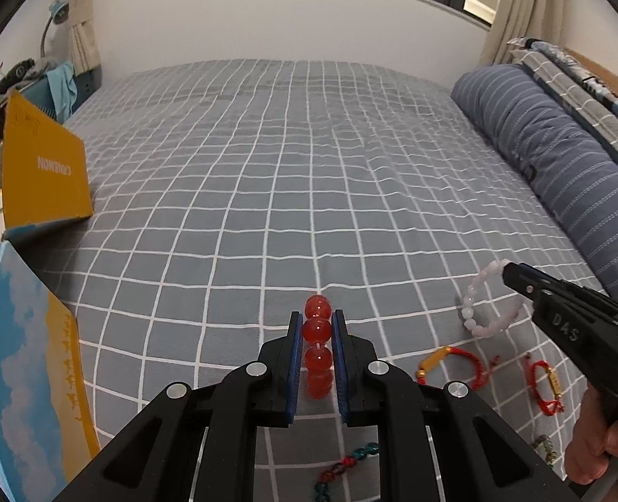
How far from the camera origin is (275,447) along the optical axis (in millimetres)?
138

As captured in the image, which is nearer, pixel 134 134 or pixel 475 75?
pixel 134 134

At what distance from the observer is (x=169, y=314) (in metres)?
0.197

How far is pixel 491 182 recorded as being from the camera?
0.444 metres

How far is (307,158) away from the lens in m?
0.399

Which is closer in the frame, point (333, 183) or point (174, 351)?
point (174, 351)

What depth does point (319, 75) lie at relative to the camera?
0.702m

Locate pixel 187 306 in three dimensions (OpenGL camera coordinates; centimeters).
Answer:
(-10.6, -4.8, -20.4)

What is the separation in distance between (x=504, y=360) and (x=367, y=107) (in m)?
0.672

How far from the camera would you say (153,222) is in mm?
270

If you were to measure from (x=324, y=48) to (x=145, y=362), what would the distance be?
1067 millimetres

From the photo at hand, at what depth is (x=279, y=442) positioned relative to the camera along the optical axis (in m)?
0.140

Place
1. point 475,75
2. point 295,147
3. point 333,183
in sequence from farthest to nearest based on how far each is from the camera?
point 475,75
point 295,147
point 333,183

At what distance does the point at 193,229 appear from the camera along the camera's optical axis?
0.884ft

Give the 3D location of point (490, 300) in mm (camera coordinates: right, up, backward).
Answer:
(204, -54, -235)

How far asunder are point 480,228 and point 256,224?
315mm

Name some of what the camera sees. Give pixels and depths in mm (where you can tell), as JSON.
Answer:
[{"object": "pale bead bracelet", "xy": [492, 306]}, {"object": "checked bedsheet", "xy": [318, 171], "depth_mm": 374}]

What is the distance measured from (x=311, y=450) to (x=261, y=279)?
0.152m
